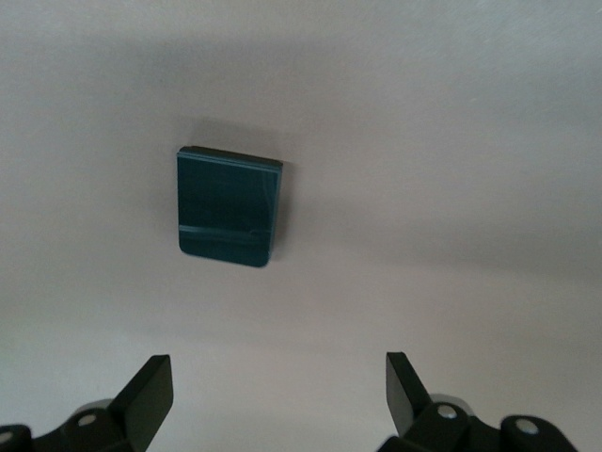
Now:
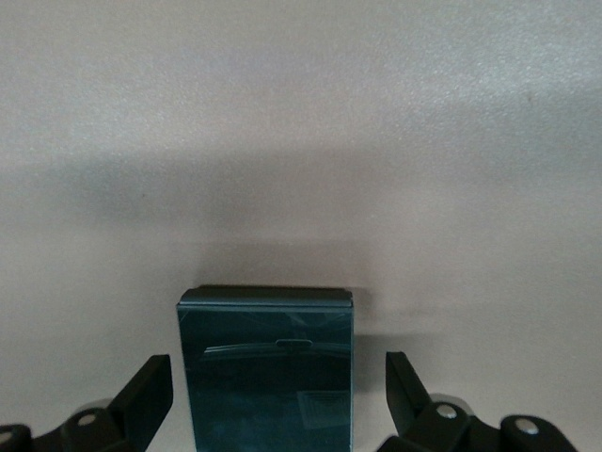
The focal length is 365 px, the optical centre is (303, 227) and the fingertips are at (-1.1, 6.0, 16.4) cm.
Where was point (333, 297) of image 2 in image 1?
[273, 163]
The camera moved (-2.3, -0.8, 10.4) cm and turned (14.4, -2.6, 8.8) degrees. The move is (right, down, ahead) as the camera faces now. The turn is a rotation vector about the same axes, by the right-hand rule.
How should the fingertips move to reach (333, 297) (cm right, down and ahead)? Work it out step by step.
Same point in image 1: (273, 163)
Lens distortion: small
Corrected for the turn = (273, 163) rotated by (-14.4, 2.6, -8.8) degrees = (288, 259)
Shift in x = 288 − 333 = -45 px
Pixels from centre = 288 − 303 = -15 px
Depth = (focal length × move right − pixels from centre × move ahead) ÷ shift = (365 × (-2.3) − (-15) × 10.4) ÷ (-45) = (-839.5 − (-156)) ÷ (-45) = -683.5 ÷ (-45) = 15.2 cm
Right of the camera = (x − centre x) × depth ÷ focal length = (333 − 303) × 15.2 ÷ 365 = 1.2 cm
Down from the camera = (y − centre y) × depth ÷ focal length = (297 − 227) × 15.2 ÷ 365 = 2.9 cm
From the fingertips = (right, down, depth) − fingertips = (1.2, 2.9, 15.2) − (-1.1, 6.0, 16.4) = (2.3, -3.1, -1.2) cm
Between the fingers? no
